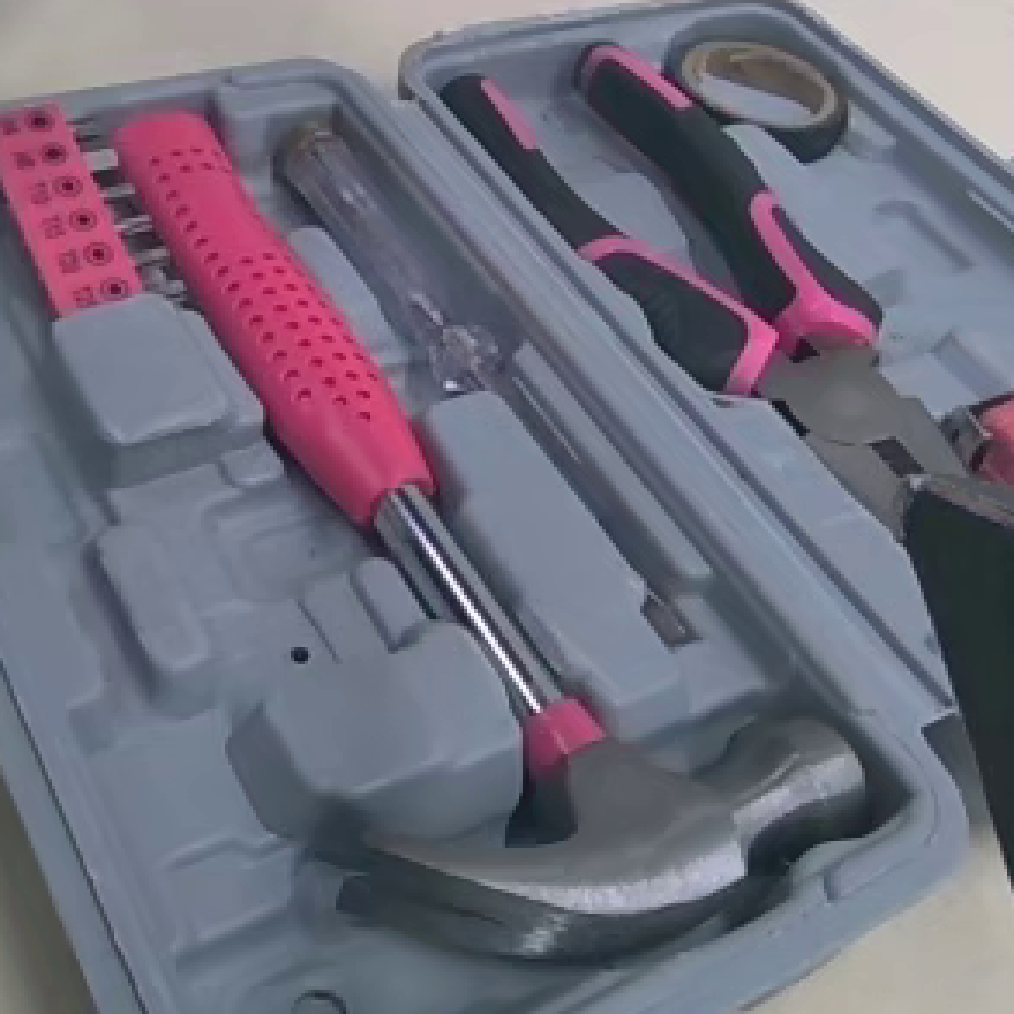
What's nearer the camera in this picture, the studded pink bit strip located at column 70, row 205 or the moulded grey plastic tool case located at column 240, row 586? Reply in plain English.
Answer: The moulded grey plastic tool case is nearer the lens.
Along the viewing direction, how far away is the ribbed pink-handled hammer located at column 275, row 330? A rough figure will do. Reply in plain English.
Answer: Roughly 23 cm from the viewpoint.
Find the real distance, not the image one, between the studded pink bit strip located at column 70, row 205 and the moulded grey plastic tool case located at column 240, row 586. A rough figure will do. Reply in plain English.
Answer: Roughly 9 cm in a straight line.
